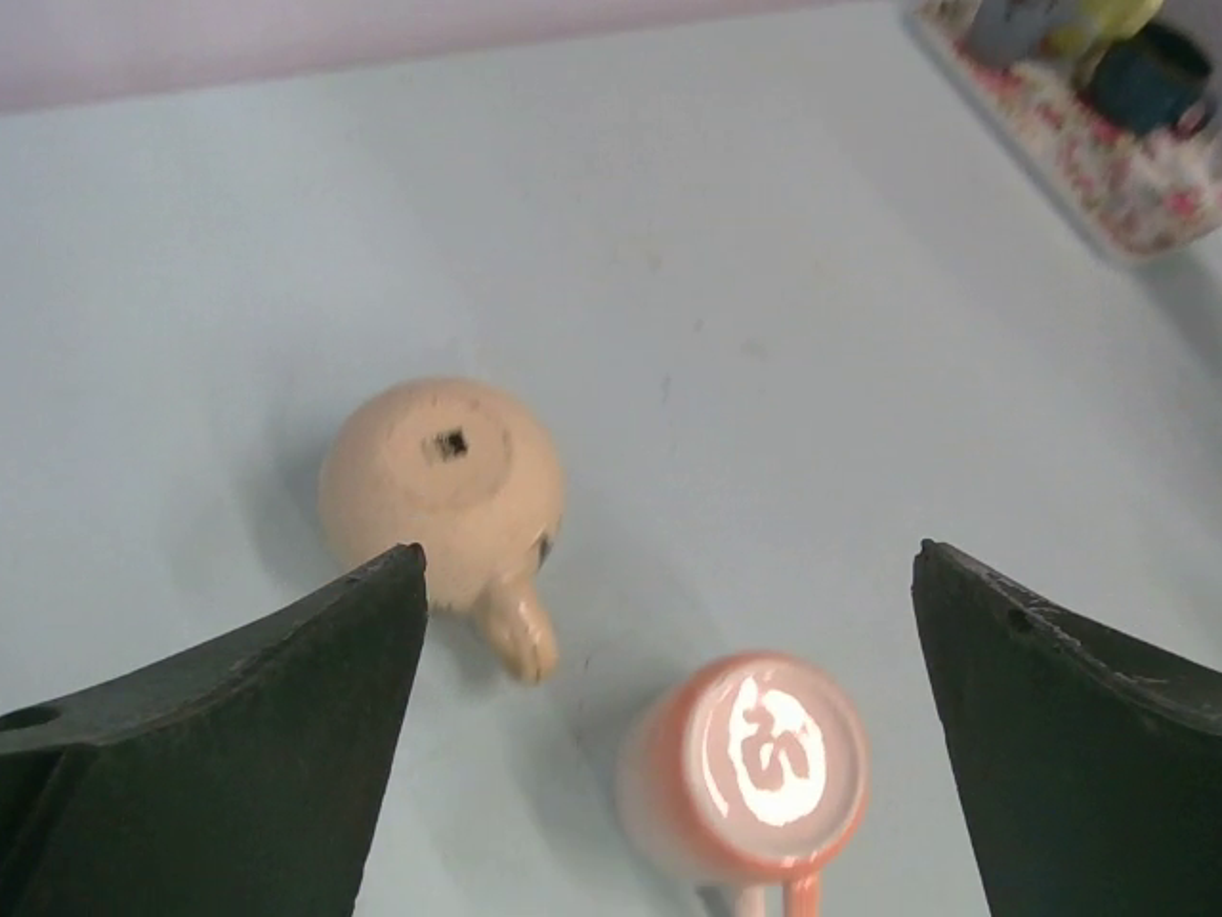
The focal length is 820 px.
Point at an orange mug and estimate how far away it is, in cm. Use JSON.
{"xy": [743, 759], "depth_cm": 29.9}
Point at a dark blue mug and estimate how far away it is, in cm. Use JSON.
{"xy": [1142, 90], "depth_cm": 69.2}
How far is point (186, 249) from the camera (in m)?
0.42
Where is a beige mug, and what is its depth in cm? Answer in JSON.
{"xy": [440, 472], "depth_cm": 31.5}
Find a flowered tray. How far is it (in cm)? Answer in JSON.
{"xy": [1148, 195], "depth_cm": 68.9}
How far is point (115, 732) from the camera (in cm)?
6.8
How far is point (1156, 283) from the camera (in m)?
0.65
